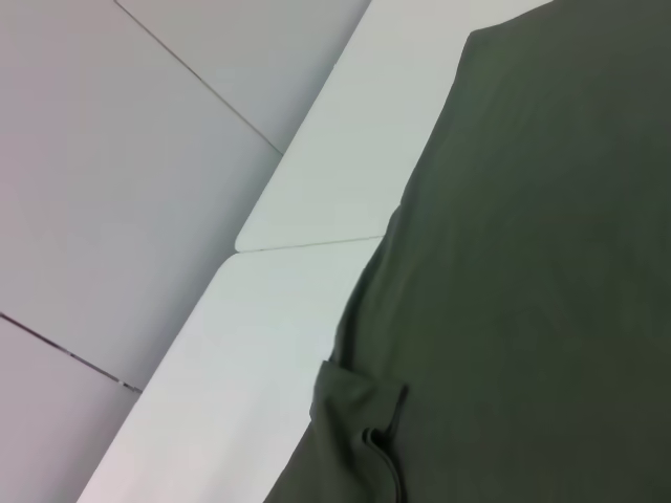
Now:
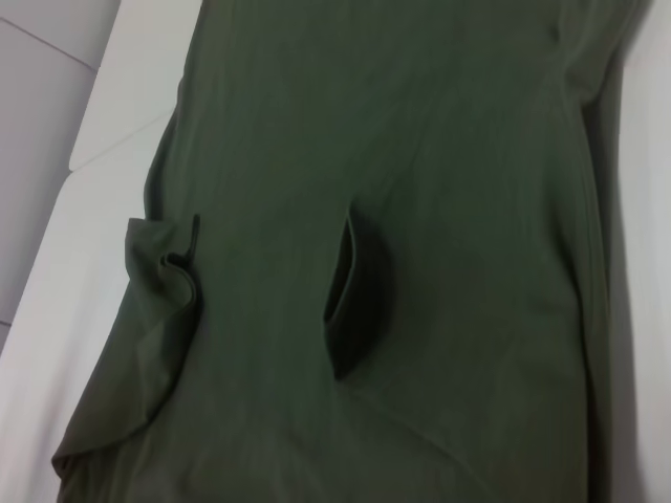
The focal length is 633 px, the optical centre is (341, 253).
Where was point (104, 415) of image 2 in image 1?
out of view
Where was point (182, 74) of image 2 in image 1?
[398, 205]
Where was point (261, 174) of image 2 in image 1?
[507, 379]
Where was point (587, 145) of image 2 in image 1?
out of view
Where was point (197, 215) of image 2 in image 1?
[406, 386]
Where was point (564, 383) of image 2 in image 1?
out of view
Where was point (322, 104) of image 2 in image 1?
[609, 329]
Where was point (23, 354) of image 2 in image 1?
[153, 441]
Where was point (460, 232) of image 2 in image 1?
out of view
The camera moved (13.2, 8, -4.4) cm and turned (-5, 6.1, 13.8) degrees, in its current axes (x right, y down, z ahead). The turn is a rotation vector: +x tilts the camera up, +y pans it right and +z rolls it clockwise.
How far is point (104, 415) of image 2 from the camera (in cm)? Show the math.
Same point in image 1: out of view, so can't triangulate
Depth ≈ 50.2 cm
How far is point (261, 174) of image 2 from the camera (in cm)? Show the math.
Same point in image 1: (507, 379)
Lens distortion: small
Without the rotation = (507, 379) rotated by (5, -6.1, -13.8) degrees = (454, 287)
Parallax in x = 454 - 261 = 193 px
Pixels from centre = 454 - 341 = 113 px
Depth = (focal length · move right - pixels from centre · move ahead) / parallax = (633 · 13.2 - 113 · (-4.4)) / 193 = (8355.6 - (-497.2)) / 193 = 8852.8 / 193 = 45.9 cm
